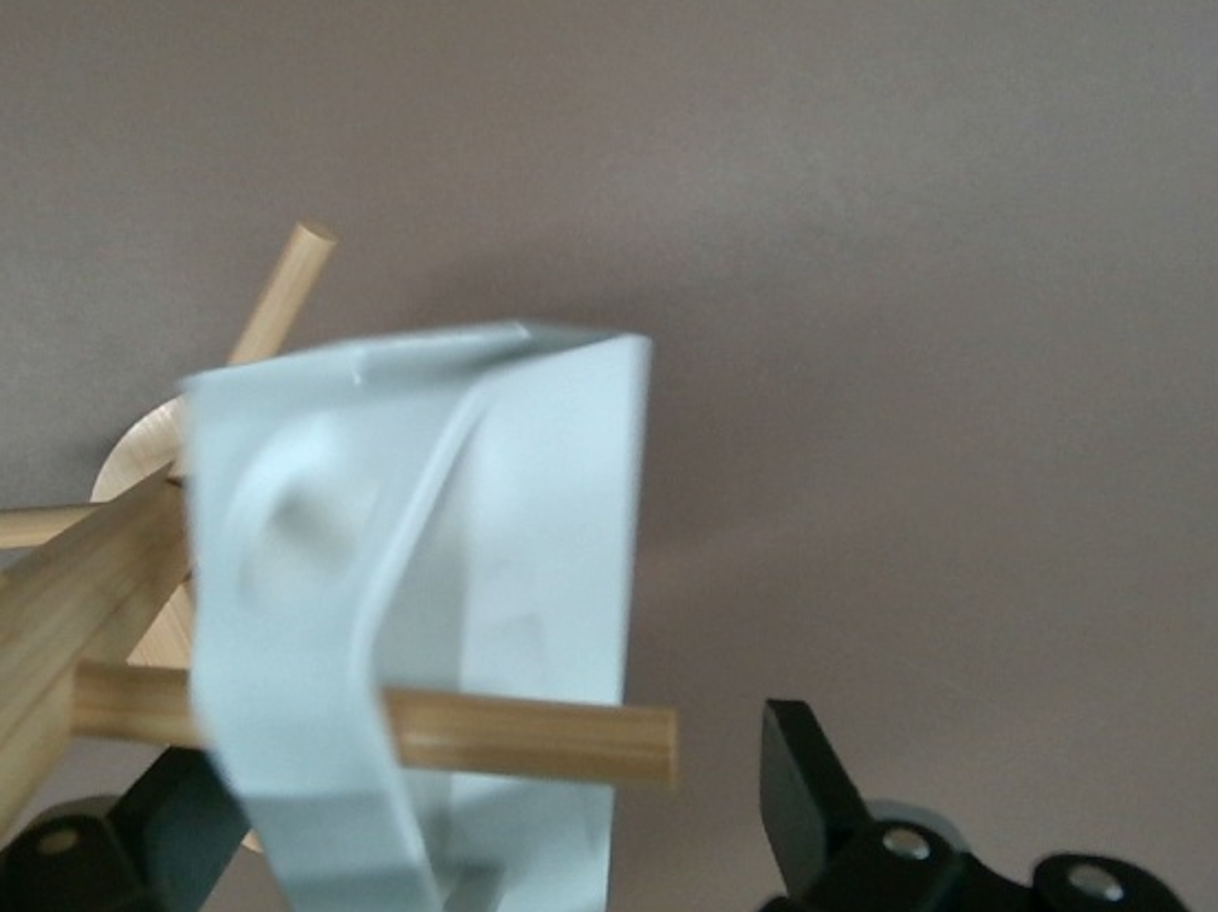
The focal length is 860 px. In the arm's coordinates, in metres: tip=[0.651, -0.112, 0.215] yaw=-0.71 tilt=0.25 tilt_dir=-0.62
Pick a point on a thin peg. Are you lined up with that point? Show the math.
Thin peg: pixel (534, 734)
Going straight down, the gripper lands at: (510, 750)
Gap right in the image ≈ -0.007 m, ignoring height (the point only appears right of the landing spot because of the viewpoint)
Gap up in the image ≈ 0.027 m
Image right, in the arm's axes = (cos(yaw), sin(yaw)) = (cos(-0.71), sin(-0.71)) = (0.758, -0.652)
Image up, in the arm's axes = (-sin(yaw), cos(yaw)) = (0.652, 0.758)
Move = gap right * image right + gap up * image up = -0.007 * (0.758, -0.652) + 0.027 * (0.652, 0.758) = (0.012, 0.025) m
Target = tip + move = (0.651, -0.112) + (0.012, 0.025) = (0.663, -0.087) m
Length of the move = sqrt(0.012^2 + 0.025^2) = 0.028 m
Lined up (within 0.02 m)? 0.028 >= 0.02, so no
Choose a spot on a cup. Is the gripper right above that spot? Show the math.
Cup: pixel (494, 529)
Going straight down, the gripper lands at: (510, 750)
Gap right in the image ≈ -0.008 m
Gap up in the image ≈ 0.050 m
Image right, in the arm's axes = (cos(yaw), sin(yaw)) = (cos(-0.71), sin(-0.71)) = (0.758, -0.652)
Image up, in the arm's axes = (-sin(yaw), cos(yaw)) = (0.652, 0.758)
Move = gap right * image right + gap up * image up = -0.008 * (0.758, -0.652) + 0.050 * (0.652, 0.758) = (0.027, 0.043) m
Target = tip + move = (0.651, -0.112) + (0.027, 0.043) = (0.678, -0.069) m
Length of the move = sqrt(0.027^2 + 0.043^2) = 0.051 m
Lined up (within 0.02 m)? 0.051 >= 0.02, so no
